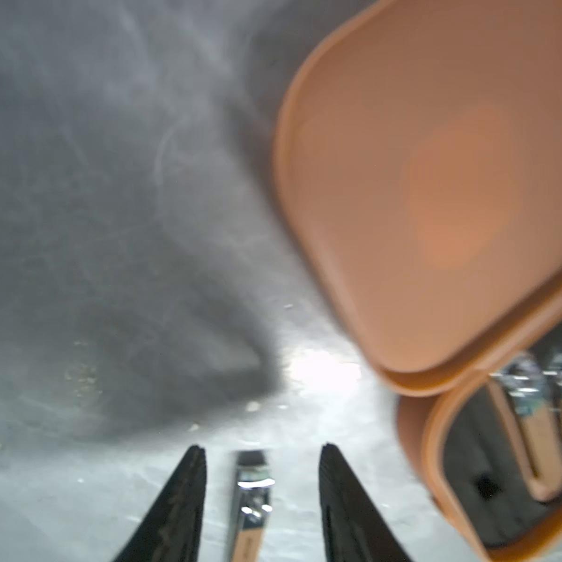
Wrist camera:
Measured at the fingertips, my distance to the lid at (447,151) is 10.1 centimeters.
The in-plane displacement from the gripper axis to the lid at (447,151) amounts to 5.2 centimeters to the right and 7.9 centimeters up.
